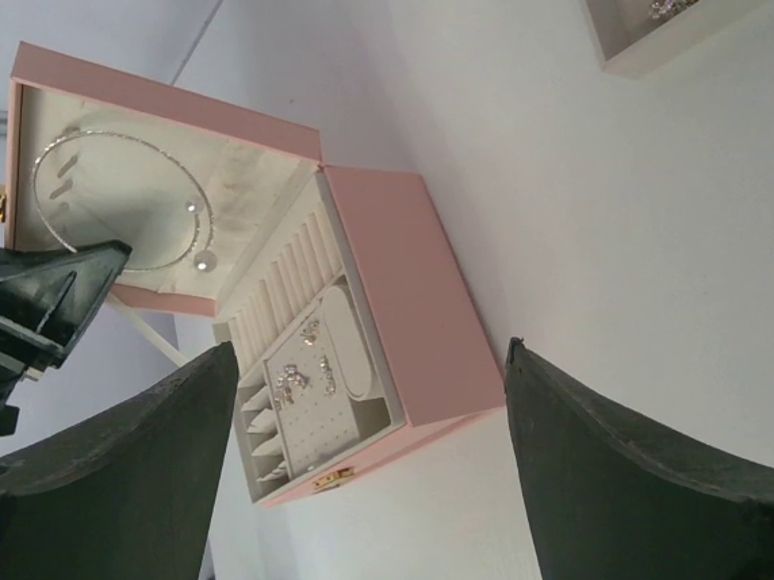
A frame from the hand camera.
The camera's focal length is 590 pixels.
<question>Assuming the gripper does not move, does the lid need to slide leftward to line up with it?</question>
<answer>nope</answer>
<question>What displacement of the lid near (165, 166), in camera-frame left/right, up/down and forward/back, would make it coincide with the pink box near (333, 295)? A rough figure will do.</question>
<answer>right 111mm; down 83mm; back 25mm</answer>
